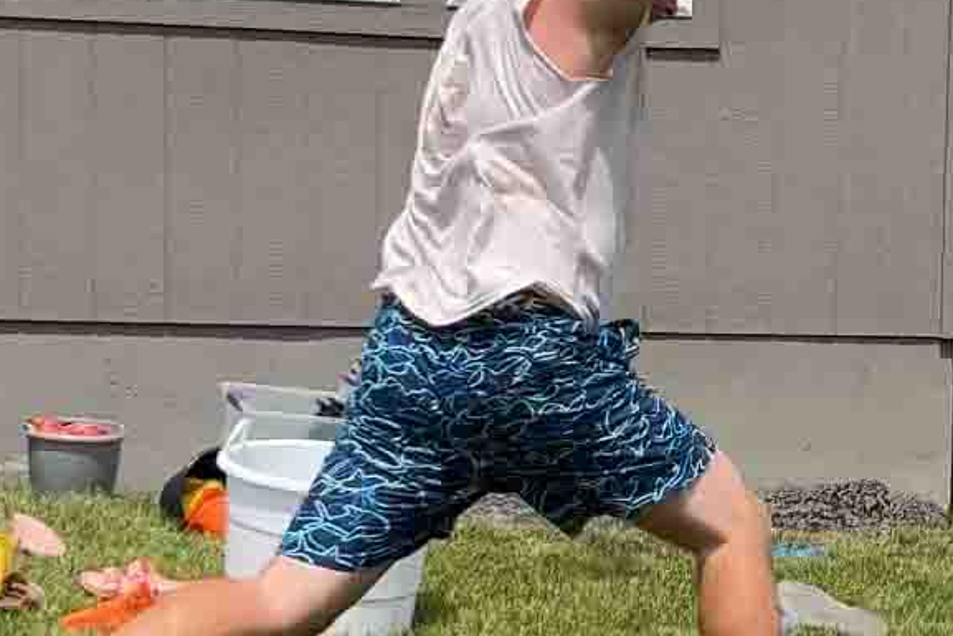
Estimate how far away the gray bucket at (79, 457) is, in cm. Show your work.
Edges: (24, 454), (122, 454)
Physical span ≈ 34.7 cm
Span in pixels = 122 - 24 = 98 px
Focal length ≈ 2270 px
Depth = focal length · physical span / span in pixels = 2270 · 34.7 / 98 = 803.8 cm
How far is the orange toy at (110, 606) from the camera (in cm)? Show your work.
Edges: (65, 630), (158, 590)
Physical span ≈ 28.4 cm
Span in pixels = √((158 - 65)² + (630 - 590)²) = 101 px
Depth = focal length · physical span / span in pixels = 2270 · 28.4 / 101 = 638.3 cm
